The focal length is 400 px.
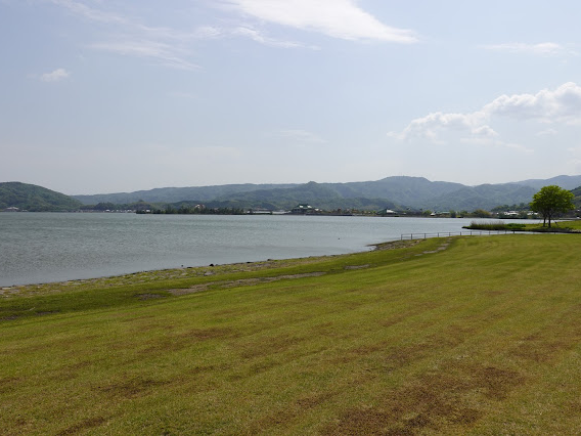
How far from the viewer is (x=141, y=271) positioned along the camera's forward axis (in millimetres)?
45218

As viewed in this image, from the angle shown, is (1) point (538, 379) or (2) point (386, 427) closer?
(2) point (386, 427)

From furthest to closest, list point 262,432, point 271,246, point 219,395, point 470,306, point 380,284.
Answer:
point 271,246
point 380,284
point 470,306
point 219,395
point 262,432

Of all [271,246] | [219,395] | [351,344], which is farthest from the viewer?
[271,246]

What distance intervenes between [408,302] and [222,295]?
1006 cm

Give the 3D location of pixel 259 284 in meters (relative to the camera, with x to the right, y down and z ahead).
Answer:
(-2.10, 4.50, 27.54)

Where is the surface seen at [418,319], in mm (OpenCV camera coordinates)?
(4737, 3762, 14732)

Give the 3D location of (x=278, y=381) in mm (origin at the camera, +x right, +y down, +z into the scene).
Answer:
(-273, 3871, 9583)

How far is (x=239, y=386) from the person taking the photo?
936cm

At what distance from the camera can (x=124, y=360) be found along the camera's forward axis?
1124 centimetres

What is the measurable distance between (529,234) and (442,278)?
2368 inches

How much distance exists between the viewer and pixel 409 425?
751 cm

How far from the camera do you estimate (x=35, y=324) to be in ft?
55.2

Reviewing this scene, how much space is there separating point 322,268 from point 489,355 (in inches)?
1012

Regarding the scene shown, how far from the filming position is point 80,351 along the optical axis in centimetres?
1218

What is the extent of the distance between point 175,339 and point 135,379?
3164mm

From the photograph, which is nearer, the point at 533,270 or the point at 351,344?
the point at 351,344

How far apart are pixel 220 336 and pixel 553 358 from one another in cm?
974

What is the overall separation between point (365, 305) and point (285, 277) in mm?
13535

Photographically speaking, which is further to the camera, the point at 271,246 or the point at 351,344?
the point at 271,246

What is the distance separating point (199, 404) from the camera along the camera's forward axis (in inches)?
335

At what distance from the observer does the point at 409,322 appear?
14349 mm

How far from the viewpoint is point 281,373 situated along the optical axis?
1007 cm
